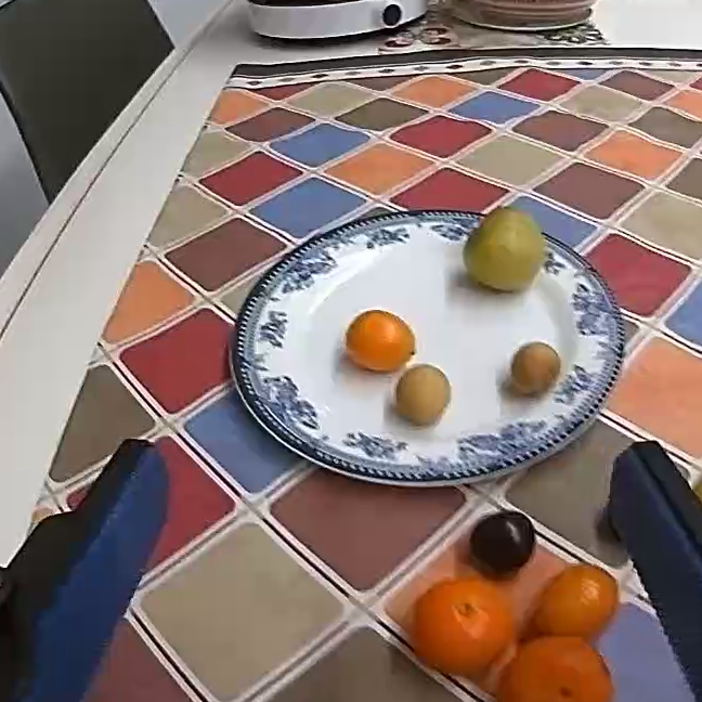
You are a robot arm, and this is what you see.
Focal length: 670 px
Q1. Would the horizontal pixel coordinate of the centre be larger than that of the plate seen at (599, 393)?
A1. No.

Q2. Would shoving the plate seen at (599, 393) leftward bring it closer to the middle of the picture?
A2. Yes.

